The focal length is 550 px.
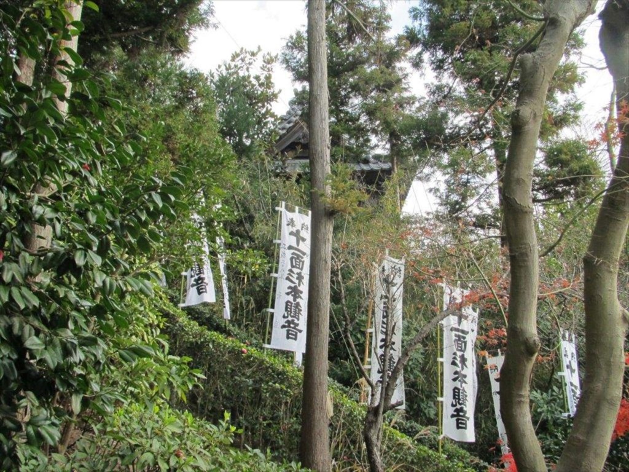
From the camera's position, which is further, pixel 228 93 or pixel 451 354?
pixel 228 93

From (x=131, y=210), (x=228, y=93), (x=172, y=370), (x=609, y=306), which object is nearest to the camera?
(x=609, y=306)

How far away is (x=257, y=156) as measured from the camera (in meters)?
11.4

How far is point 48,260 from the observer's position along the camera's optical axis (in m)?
2.03

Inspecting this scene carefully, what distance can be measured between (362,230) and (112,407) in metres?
6.70

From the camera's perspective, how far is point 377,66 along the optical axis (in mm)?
12156

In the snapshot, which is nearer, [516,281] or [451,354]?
[516,281]

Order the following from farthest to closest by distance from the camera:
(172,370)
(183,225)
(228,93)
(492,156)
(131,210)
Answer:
(228,93) → (492,156) → (183,225) → (172,370) → (131,210)

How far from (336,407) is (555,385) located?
437cm

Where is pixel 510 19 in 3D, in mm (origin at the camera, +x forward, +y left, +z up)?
(10141, -3652, 4017)

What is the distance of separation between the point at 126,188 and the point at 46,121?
429 mm

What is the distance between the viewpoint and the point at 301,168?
1275 cm

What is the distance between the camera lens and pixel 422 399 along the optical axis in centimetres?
933

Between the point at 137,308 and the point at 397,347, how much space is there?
5.15 m

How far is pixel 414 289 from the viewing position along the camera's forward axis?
29.7ft

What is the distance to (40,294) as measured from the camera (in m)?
2.06

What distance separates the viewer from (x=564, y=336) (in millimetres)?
7844

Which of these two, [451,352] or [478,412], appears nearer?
[451,352]

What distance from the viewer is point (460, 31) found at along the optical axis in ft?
33.8

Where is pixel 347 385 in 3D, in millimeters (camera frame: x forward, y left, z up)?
(9164, -553, -2515)

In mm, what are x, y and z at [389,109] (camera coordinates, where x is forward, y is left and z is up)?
(12039, -1662, 2788)

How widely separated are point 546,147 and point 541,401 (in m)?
3.94

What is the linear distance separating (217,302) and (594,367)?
8.63 m
